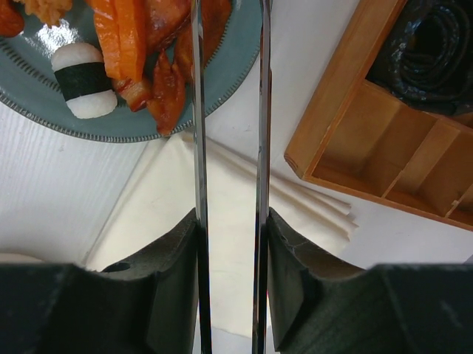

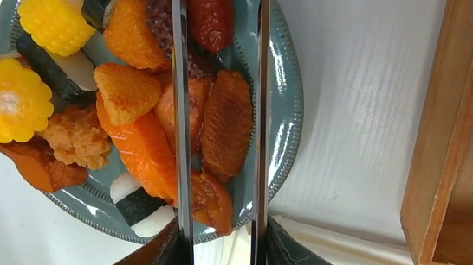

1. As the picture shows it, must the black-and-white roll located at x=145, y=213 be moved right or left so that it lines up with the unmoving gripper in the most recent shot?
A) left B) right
B
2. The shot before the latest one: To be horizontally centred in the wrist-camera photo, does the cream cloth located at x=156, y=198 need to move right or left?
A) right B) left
A
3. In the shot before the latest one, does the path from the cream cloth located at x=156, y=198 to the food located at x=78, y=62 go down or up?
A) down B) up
B
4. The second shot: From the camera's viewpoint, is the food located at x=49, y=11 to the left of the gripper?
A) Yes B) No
A
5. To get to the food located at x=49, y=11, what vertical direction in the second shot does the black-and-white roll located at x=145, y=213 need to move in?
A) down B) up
B
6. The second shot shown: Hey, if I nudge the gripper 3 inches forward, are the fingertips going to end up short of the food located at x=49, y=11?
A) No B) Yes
B
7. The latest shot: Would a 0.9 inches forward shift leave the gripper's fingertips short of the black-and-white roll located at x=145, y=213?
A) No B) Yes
B
